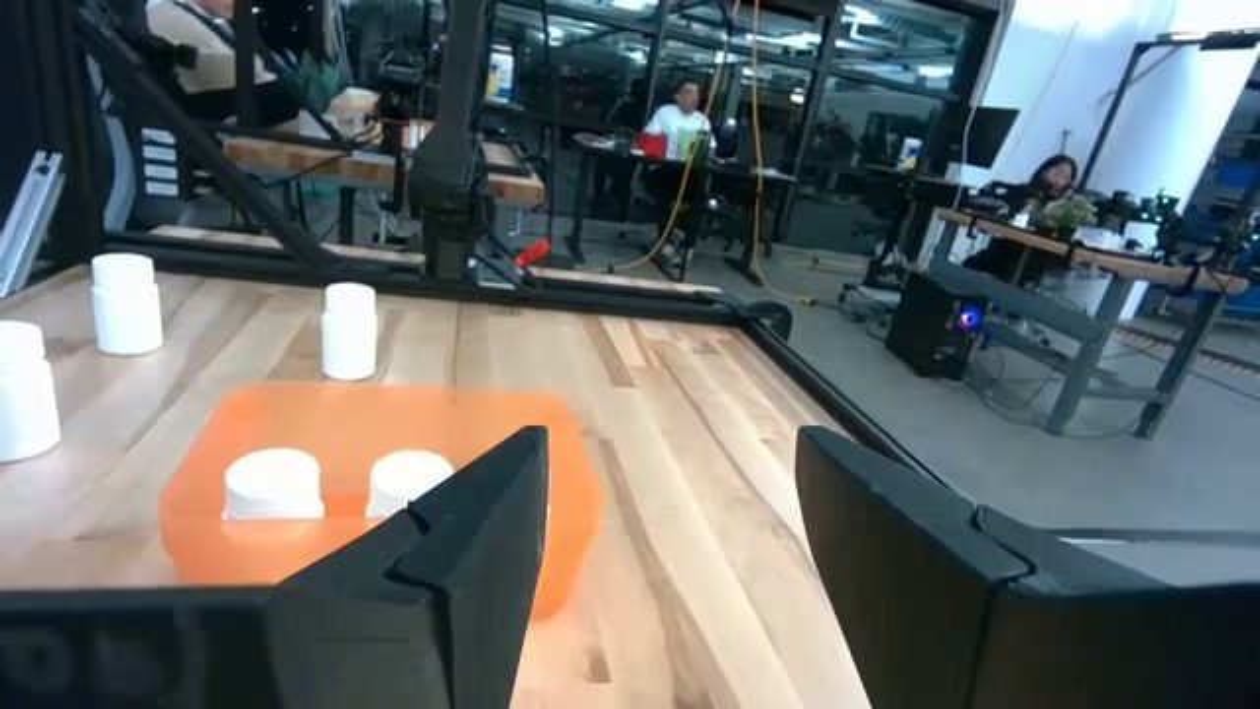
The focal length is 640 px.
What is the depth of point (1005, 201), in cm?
342.5
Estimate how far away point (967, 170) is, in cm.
359.6
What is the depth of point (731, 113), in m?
4.165
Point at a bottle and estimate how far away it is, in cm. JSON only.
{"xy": [42, 416], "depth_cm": 36.3}
